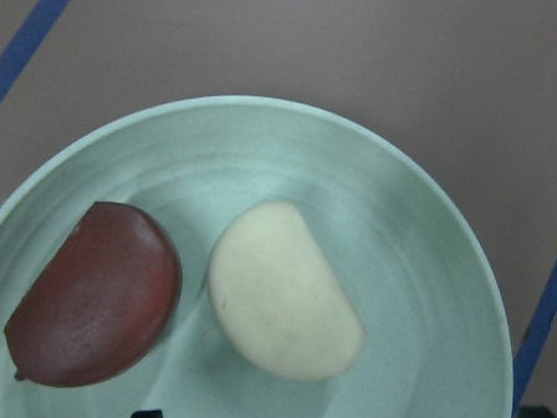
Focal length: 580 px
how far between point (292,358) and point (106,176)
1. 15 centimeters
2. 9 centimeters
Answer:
2
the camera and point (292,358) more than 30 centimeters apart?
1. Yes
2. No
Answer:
2
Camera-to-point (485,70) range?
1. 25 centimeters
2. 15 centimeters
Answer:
1
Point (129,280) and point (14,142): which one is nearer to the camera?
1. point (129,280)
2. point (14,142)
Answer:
1
